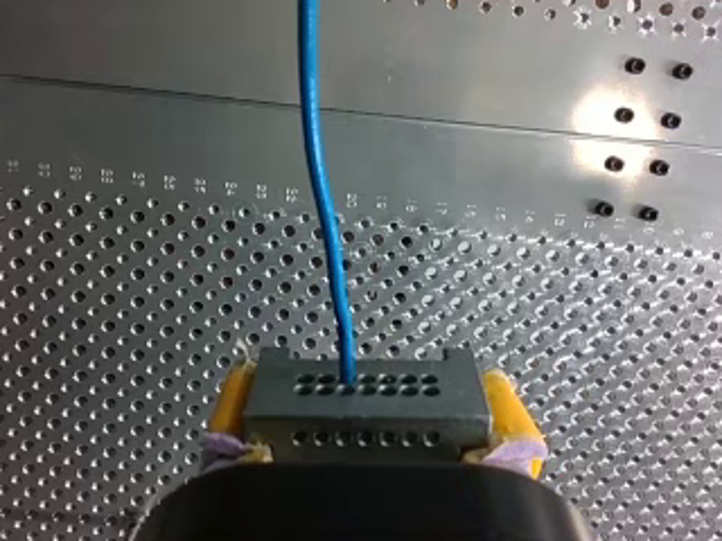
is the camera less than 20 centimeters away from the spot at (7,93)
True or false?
false
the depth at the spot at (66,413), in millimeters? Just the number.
498
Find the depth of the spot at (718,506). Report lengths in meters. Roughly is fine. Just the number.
0.53
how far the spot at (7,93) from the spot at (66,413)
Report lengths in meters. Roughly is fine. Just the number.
0.23
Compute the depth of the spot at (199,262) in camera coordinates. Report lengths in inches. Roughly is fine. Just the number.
18
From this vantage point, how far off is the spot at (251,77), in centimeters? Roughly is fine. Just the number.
43
